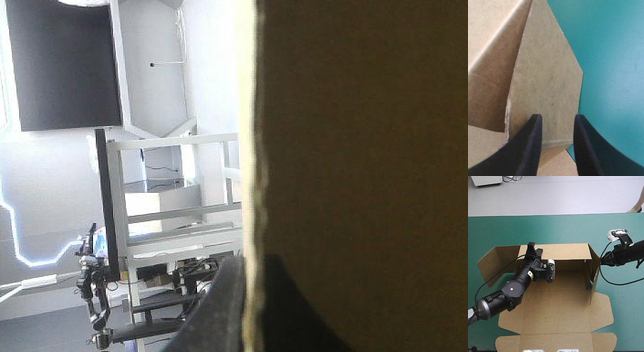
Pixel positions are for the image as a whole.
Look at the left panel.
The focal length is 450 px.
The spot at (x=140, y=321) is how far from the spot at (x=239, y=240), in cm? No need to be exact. around 81cm
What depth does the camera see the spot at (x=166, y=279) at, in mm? around 3419mm
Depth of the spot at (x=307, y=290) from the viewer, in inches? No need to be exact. around 5in
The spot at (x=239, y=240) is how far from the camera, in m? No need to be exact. around 3.10m
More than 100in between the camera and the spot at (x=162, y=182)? yes
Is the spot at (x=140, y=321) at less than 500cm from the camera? yes
